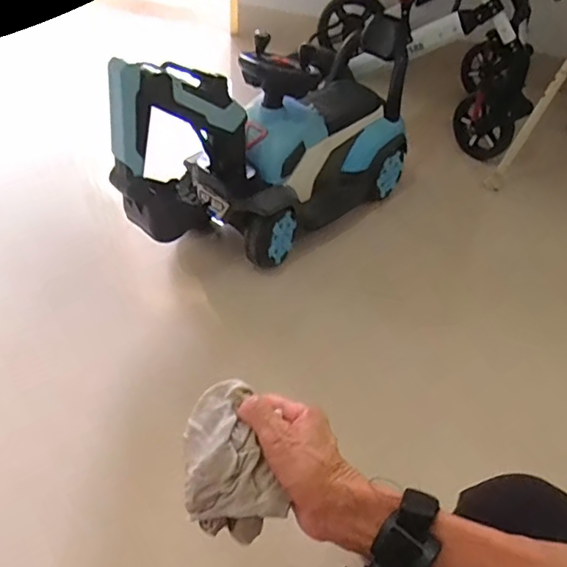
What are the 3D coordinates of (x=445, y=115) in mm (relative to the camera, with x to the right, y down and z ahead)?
(625, -647, 2065)

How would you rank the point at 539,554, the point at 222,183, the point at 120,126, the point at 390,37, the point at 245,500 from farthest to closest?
the point at 390,37
the point at 222,183
the point at 120,126
the point at 245,500
the point at 539,554

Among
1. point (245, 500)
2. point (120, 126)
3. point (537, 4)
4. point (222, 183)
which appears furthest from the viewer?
point (537, 4)

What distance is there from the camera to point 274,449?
378mm

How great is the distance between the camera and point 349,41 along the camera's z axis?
4.929ft

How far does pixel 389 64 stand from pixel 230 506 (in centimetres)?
128.4

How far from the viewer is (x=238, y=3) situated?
7.587 feet

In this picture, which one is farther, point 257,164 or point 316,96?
point 316,96

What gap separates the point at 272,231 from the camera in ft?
3.901

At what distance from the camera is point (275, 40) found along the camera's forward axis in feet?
7.484

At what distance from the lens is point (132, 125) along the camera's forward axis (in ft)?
3.012

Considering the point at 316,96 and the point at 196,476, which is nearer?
the point at 196,476

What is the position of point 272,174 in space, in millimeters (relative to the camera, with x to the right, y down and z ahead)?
(-26, -248, 1216)

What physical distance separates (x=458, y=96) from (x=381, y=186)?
0.841 m

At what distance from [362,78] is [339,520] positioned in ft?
4.405

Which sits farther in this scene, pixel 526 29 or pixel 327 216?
pixel 526 29

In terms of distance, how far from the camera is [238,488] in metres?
0.383

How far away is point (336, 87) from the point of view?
4.608 ft

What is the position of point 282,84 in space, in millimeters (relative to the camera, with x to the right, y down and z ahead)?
(-2, -431, 1157)

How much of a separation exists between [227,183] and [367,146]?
413 millimetres

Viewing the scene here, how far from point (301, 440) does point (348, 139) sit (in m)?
1.081

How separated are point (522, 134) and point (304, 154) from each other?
2.531ft

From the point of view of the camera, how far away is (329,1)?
204.6cm
